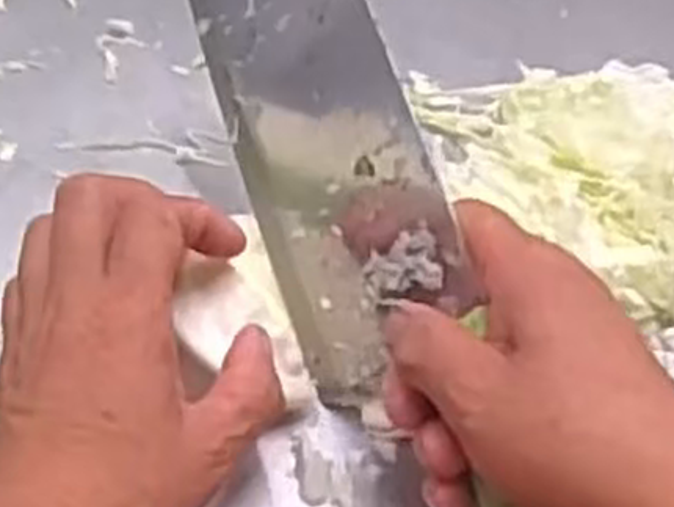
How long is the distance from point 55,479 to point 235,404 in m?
0.062

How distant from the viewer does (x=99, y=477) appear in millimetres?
358

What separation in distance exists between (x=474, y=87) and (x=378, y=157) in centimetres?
17.2

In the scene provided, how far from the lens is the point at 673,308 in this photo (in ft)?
1.567

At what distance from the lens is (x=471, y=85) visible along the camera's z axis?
58.8 centimetres

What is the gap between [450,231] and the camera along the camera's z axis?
407 mm

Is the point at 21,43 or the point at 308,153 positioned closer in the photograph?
the point at 308,153

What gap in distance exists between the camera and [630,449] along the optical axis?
333 mm

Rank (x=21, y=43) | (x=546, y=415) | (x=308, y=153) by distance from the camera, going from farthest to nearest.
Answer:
(x=21, y=43)
(x=308, y=153)
(x=546, y=415)

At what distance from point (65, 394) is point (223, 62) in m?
0.170

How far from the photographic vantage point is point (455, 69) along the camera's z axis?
595 mm

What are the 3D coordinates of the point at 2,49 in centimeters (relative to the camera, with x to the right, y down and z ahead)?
(-15.8, -9.6, 58.4)

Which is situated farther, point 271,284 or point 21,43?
point 21,43

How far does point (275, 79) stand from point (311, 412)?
0.124m

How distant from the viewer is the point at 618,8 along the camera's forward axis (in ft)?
2.093

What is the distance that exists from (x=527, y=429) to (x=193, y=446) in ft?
0.327

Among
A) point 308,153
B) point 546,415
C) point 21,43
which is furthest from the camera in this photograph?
point 21,43

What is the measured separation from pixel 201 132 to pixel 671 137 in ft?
0.644

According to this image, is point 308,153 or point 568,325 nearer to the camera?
point 568,325

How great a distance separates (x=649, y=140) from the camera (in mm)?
498

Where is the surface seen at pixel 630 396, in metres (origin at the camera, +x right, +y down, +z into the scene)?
(0.078, 0.038, 0.341)

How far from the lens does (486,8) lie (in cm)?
63.2

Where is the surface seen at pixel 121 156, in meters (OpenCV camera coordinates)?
(-0.093, -0.042, 0.538)
